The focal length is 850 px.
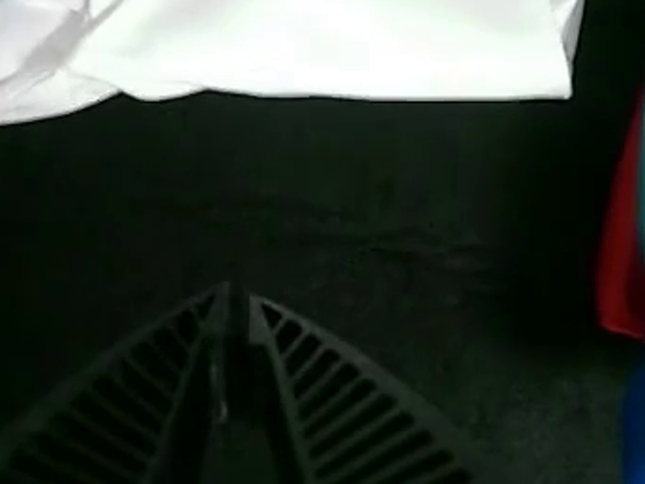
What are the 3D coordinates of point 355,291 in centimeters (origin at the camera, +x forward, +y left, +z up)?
(26.2, -1.0, -1.5)

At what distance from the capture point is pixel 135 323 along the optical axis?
0.852 ft

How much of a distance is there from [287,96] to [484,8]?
61 millimetres

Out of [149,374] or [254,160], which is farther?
[254,160]

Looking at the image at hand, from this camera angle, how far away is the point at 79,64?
0.219 metres

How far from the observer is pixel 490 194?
0.257 meters

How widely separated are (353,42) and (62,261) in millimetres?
110

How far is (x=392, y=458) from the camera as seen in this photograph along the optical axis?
9.7cm

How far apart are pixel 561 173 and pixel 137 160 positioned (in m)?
0.126

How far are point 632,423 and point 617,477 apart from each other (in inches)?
2.51

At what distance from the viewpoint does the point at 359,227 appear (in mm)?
258

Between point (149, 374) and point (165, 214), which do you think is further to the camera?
point (165, 214)

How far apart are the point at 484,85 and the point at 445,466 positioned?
0.513 feet

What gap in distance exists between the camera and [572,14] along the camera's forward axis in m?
0.236

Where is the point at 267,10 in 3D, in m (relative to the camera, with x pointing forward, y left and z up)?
(0.219, 0.014, 0.061)

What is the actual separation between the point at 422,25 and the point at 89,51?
8.8 cm

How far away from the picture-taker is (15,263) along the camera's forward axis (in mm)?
255

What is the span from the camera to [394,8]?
223mm

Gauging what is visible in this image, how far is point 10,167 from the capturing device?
249mm

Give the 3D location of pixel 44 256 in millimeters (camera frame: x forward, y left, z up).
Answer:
(255, 84, -4)

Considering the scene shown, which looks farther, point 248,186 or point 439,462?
point 248,186
